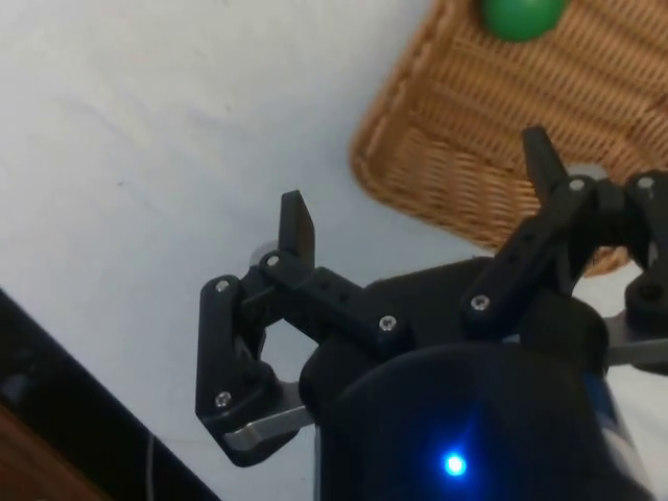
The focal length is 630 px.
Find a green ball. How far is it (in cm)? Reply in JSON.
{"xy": [514, 20], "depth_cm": 32.0}
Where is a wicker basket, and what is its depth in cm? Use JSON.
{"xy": [436, 150], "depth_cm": 40.8}
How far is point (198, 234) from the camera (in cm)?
50.3
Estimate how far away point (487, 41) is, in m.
0.365
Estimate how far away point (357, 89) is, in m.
0.408
